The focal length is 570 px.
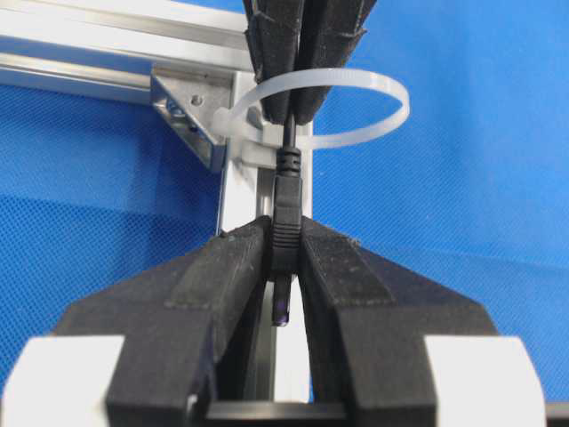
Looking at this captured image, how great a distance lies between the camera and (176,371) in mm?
65

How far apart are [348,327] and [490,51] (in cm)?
25.0

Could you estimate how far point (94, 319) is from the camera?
0.074 metres

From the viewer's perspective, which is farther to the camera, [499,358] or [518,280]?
[518,280]

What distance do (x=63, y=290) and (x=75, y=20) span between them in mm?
101

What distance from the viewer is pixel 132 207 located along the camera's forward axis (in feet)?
0.689

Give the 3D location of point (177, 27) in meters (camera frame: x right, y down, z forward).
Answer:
(-0.037, -0.070, 0.216)

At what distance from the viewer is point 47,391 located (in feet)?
0.208

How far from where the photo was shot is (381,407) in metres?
0.061

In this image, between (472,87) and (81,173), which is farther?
(472,87)

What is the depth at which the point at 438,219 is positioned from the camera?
231 mm

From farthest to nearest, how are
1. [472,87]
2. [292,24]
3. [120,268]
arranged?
1. [472,87]
2. [120,268]
3. [292,24]

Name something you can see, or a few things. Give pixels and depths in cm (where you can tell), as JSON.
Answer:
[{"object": "grey corner bracket", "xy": [192, 111], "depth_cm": 20.0}, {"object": "wire", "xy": [288, 142]}]

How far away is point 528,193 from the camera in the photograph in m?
0.247

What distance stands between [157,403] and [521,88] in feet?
0.866

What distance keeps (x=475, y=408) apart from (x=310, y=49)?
0.119 meters

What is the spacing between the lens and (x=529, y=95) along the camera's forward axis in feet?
0.898

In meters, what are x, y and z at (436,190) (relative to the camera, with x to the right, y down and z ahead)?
(0.068, -0.008, 0.237)
